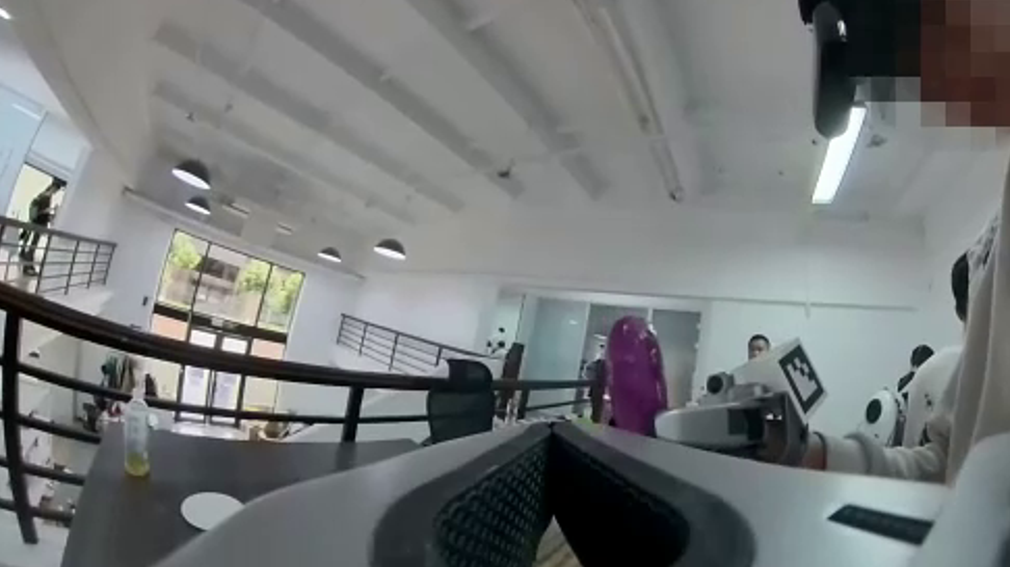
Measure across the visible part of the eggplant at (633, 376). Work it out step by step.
Physical span ≈ 4.1 cm
Edges: (608, 378), (664, 374)
Span in pixels = √((664 − 608)² + (378 − 374)²) = 56 px
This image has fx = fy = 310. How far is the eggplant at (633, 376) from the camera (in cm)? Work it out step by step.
Depth = focal length × physical span ÷ span in pixels = 310 × 4.1 ÷ 56 = 22.7 cm
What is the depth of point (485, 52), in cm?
247.3
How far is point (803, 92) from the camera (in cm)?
199.5
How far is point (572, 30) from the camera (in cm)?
215.6
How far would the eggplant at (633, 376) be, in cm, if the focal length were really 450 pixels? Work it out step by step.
Depth = focal length × physical span ÷ span in pixels = 450 × 4.1 ÷ 56 = 32.9 cm
